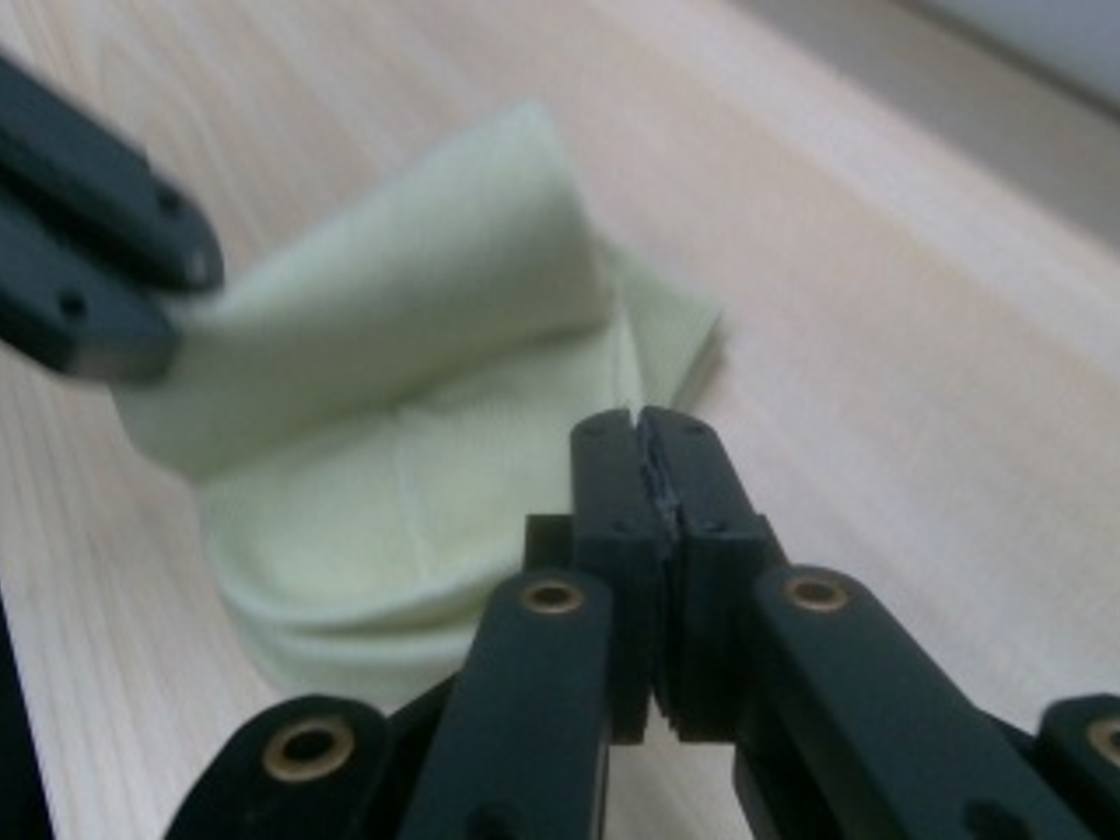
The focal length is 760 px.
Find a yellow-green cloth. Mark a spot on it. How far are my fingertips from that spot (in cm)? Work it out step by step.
Where the fingertips would meet: pixel (625, 464), depth ≈ 11.2 cm
Yellow-green cloth: pixel (362, 411), depth ≈ 13.0 cm
Forward = object depth − fingertip depth = 13.0 − 11.2 = 1.8 cm
Right of the fingertips ≈ -4.4 cm
Down from the fingertips ≈ -0.8 cm
Straight-line distance = √(forward² + right² + down²) = √(1.8² + (-4.4)² + (-0.8)²) = 4.8 cm
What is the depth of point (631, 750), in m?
0.11
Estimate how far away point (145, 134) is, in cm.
21.2
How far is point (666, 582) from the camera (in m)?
0.07
